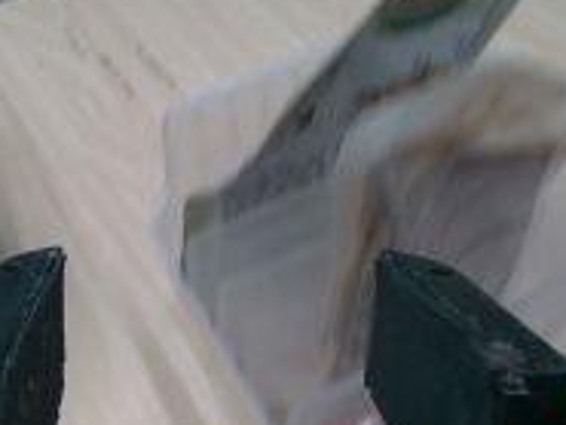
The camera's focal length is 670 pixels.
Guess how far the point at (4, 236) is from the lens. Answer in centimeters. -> 33.0 centimeters, roughly.
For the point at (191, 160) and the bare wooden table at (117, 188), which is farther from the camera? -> Looks like the bare wooden table at (117, 188).
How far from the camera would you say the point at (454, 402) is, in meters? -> Roughly 0.082 meters from the viewpoint.
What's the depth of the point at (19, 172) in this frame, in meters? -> Maybe 0.361 meters.
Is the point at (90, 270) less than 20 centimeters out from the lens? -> no
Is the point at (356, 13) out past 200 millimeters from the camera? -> yes
